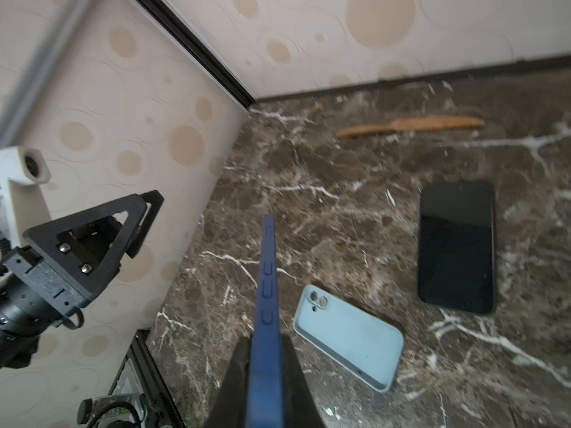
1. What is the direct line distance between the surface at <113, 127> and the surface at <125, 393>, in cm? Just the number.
64.1
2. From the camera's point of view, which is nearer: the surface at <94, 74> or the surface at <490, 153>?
surface at <490, 153>
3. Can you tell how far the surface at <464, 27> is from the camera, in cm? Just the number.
35.8
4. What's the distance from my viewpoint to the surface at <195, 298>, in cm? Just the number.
56.7
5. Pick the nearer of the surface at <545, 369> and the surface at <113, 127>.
surface at <545, 369>
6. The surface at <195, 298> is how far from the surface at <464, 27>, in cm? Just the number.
67.5
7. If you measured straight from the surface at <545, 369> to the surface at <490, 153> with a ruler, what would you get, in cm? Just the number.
22.4
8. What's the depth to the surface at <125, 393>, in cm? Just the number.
60.0
